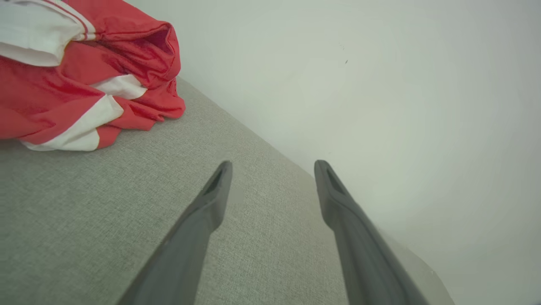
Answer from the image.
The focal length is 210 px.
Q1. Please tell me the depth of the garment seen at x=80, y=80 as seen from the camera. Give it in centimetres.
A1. ~19.3 cm.

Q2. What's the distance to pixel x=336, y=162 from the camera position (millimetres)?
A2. ~636 mm.

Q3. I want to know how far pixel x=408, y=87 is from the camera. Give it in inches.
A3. ~20.7 in.

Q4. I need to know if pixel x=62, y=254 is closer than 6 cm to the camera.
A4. No.

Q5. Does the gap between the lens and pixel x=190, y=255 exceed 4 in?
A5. No.

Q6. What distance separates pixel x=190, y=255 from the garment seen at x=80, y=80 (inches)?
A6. ~9.4 in.

